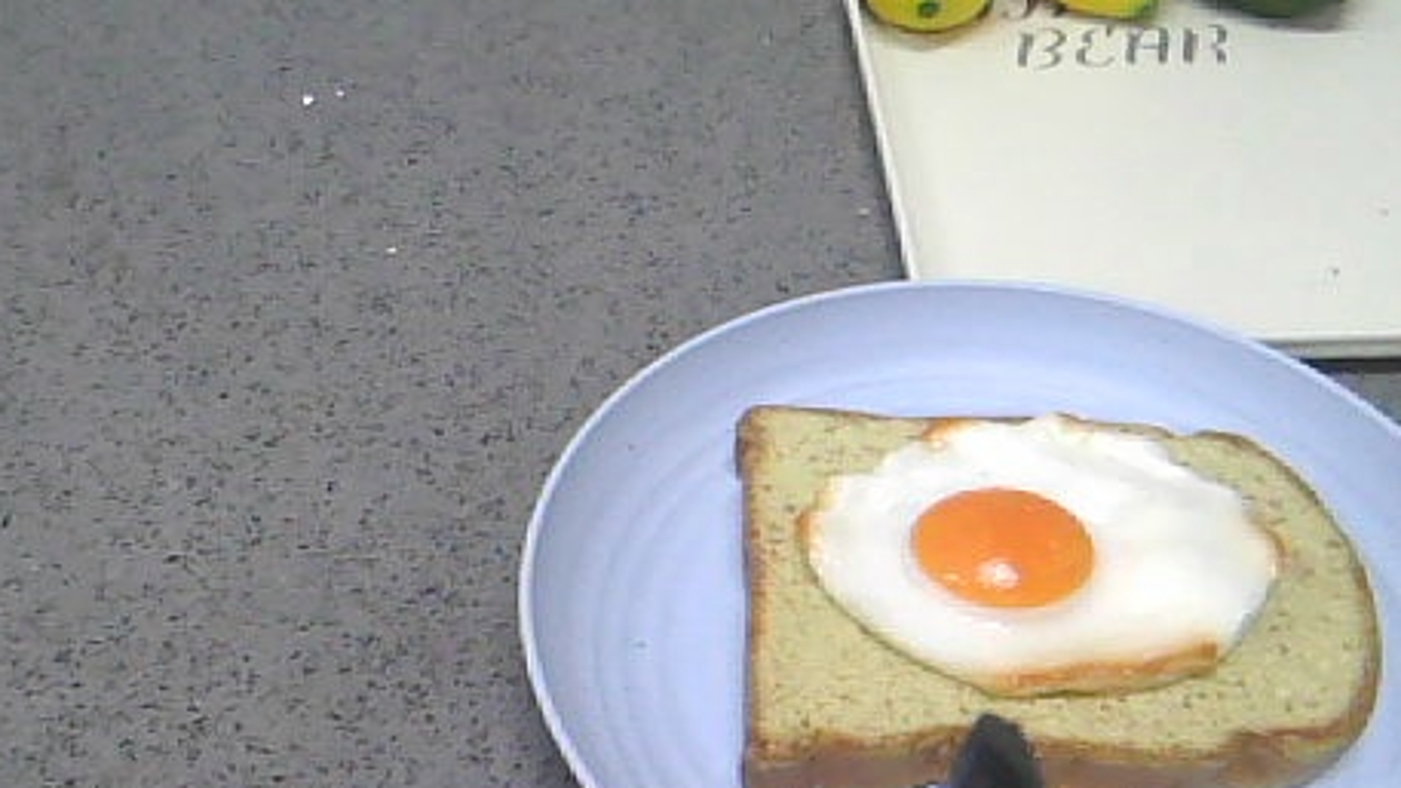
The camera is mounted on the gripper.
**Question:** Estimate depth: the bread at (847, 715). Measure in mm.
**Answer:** 327

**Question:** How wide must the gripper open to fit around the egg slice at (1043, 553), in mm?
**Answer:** 107

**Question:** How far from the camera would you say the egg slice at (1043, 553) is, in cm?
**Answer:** 34

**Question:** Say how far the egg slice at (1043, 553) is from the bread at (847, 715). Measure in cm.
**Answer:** 6

